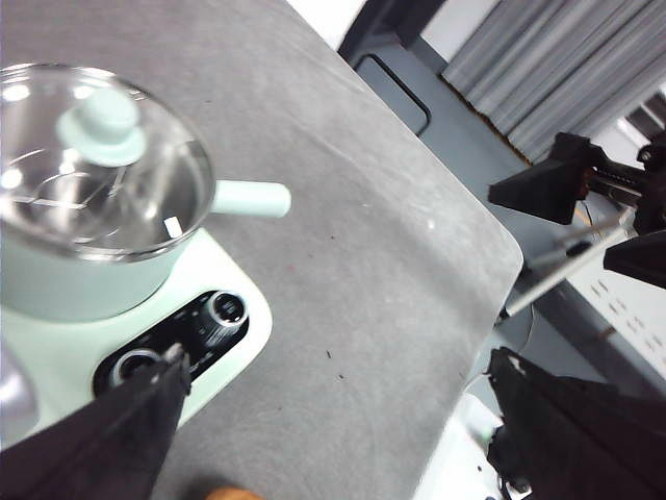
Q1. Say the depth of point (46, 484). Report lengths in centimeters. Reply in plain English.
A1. It's 7.2 cm away.

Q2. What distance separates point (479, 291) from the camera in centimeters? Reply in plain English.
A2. It's about 72.4 cm away.

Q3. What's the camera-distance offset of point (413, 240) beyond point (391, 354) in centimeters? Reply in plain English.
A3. Just about 15.4 cm.

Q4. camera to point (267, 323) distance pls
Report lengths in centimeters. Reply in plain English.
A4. It's roughly 41.6 cm from the lens.

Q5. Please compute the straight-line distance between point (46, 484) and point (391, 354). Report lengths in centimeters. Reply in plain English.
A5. Just about 49.7 cm.

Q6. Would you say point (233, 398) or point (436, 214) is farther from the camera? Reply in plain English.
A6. Point (436, 214) is more distant.

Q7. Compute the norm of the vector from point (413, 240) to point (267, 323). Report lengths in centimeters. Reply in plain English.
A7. 34.6 cm

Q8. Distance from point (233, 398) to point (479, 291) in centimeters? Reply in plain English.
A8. It comes to 43.8 cm.

